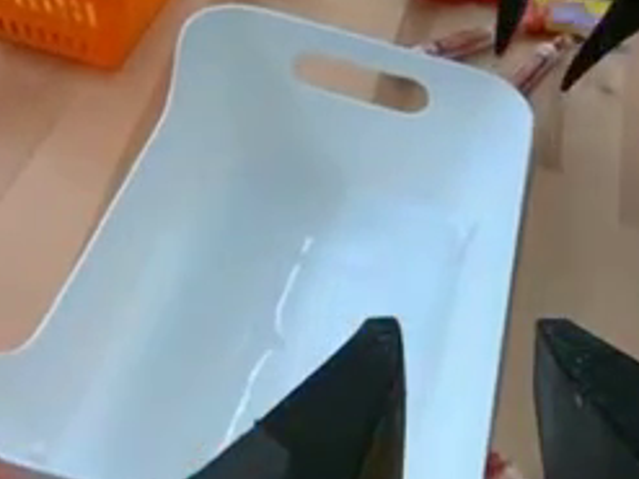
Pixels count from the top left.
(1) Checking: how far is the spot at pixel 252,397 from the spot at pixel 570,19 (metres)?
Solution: Around 0.305 metres.
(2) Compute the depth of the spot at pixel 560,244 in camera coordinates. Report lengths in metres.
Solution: Around 0.380 metres.
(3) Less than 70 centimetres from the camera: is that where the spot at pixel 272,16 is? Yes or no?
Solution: Yes.
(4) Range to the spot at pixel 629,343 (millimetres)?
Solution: Around 350 millimetres.
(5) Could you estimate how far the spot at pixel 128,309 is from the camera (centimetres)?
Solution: Around 32.2 centimetres.
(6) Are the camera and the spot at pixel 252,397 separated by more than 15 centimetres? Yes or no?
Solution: Yes.
